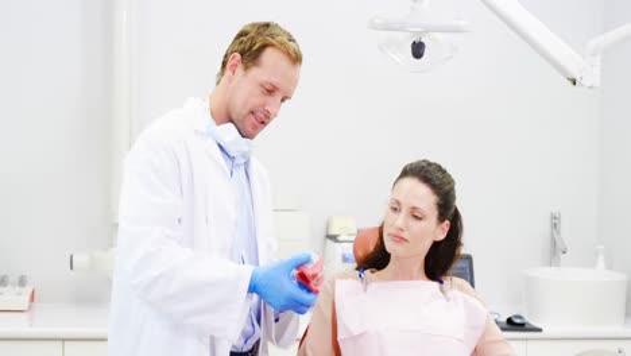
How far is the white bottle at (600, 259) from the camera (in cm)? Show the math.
Edges: (600, 245), (600, 269)
Physical span ≈ 9.7 cm
Apparent span = 269 - 245 = 24 px
Focal length ≈ 870 px
Distance from the camera = focal length · physical span / apparent span = 870 · 9.7 / 24 = 351.6 cm
